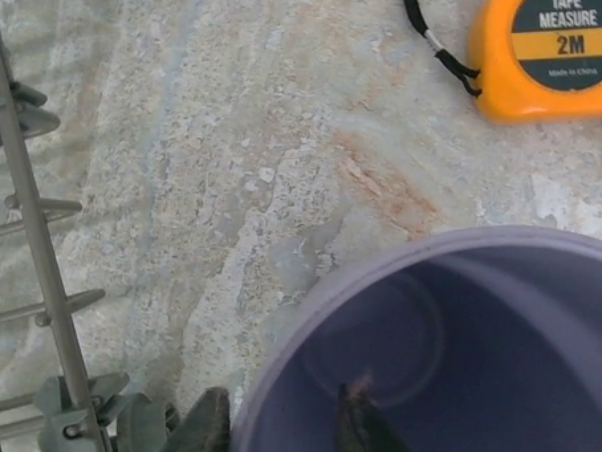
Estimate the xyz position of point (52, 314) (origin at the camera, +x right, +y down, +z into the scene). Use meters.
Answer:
(-0.062, 0.022, 0.125)

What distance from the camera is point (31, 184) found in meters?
0.126

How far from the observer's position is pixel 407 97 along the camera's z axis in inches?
8.12

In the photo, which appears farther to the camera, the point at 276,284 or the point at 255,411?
the point at 276,284

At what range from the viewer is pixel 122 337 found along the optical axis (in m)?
0.204

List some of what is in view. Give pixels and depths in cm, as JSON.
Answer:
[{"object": "orange tape measure", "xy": [565, 39], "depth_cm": 18.8}, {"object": "lavender cup", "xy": [505, 410], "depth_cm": 14.3}]

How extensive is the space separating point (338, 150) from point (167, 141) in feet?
0.223

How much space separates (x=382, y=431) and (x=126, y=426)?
0.422 feet

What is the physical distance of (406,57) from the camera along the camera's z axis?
206 mm

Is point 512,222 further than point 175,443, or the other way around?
point 512,222

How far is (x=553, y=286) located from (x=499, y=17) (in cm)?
12.0

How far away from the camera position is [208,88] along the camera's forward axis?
0.205m

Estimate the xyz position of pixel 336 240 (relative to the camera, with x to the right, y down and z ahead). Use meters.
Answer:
(0.014, 0.006, 0.206)

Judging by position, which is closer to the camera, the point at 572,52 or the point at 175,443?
the point at 175,443

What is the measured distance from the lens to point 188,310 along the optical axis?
205mm

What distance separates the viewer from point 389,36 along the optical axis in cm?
20.6

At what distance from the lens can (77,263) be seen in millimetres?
203

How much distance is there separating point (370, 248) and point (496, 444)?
0.285 feet
